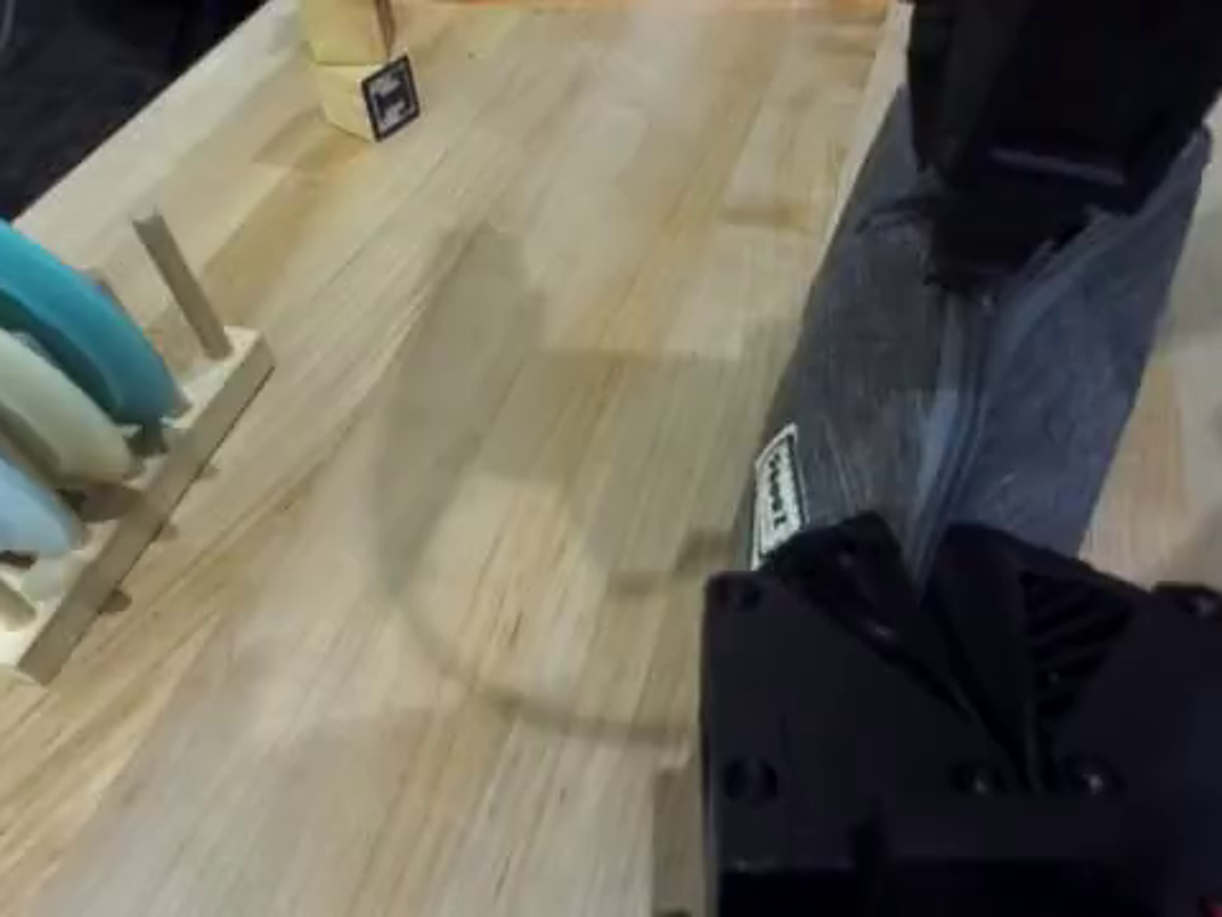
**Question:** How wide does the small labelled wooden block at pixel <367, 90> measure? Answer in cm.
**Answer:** 4.0 centimeters, roughly.

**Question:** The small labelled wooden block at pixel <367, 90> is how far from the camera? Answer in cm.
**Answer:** I'd say 39.3 centimeters.

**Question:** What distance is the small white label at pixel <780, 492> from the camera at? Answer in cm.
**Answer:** About 22.9 centimeters.

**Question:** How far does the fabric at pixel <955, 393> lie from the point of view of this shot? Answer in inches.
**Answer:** It's about 8.1 inches away.

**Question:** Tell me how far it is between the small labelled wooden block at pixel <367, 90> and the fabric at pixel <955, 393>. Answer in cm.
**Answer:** Around 30.5 centimeters, point to point.

